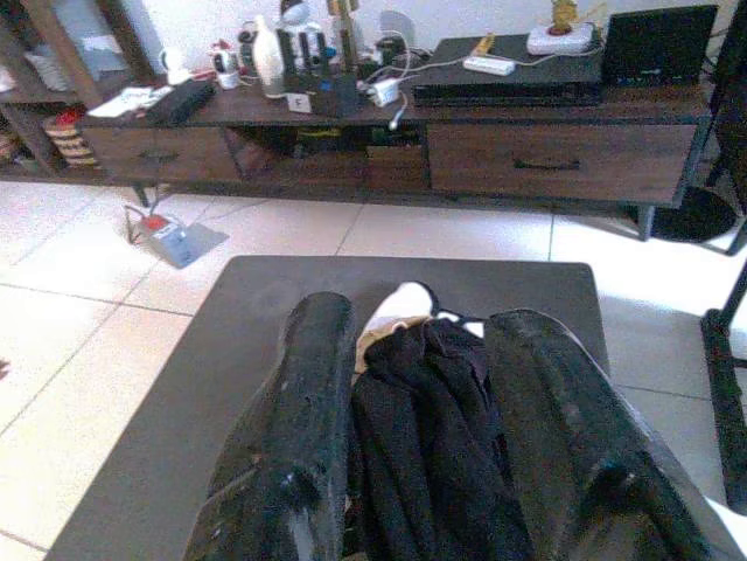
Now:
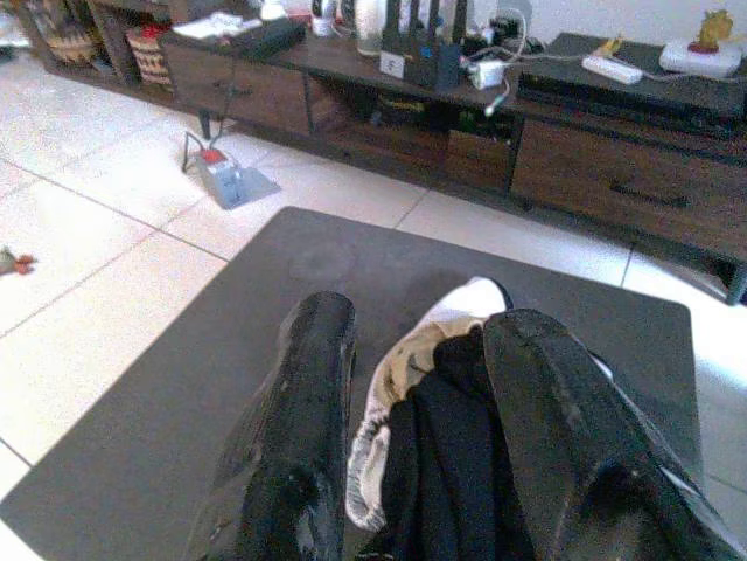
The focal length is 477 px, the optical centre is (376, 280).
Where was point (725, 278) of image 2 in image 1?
[634, 219]
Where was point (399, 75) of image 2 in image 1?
[308, 110]
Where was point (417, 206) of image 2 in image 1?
[356, 221]
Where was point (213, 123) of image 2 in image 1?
[148, 190]
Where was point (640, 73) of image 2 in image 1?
[512, 62]
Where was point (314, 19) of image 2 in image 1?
[219, 75]
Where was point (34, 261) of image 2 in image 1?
[6, 364]
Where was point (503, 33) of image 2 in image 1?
[391, 52]
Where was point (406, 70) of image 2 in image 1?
[313, 105]
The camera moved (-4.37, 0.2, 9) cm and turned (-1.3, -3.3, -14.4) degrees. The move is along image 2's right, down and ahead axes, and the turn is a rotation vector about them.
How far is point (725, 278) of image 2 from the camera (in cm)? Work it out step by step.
In image 1: (634, 219)
Lens distortion: small
Without the rotation = (634, 219) rotated by (1.3, 3.3, 14.4) degrees = (680, 278)
Parallax in x = 680 − 725 = -45 px
Pixels from centre = 680 − 376 = 304 px
Depth = (focal length × move right − pixels from centre × move ahead) ÷ parallax = (477 × (-4.37) − 304 × 9) ÷ (-45) = (-2084.49 − 2736) ÷ (-45) = -4820.49 ÷ (-45) = 107.1 cm
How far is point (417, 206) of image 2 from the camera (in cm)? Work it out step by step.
In image 1: (356, 221)
Lens distortion: small
Without the rotation = (356, 221) rotated by (1.3, 3.3, 14.4) degrees = (400, 210)
Parallax in x = 400 − 417 = -17 px
Pixels from centre = 400 − 376 = 24 px
Depth = (focal length × move right − pixels from centre × move ahead) ÷ parallax = (477 × (-4.37) − 24 × 9) ÷ (-17) = (-2084.49 − 216) ÷ (-17) = -2300.49 ÷ (-17) = 135.3 cm
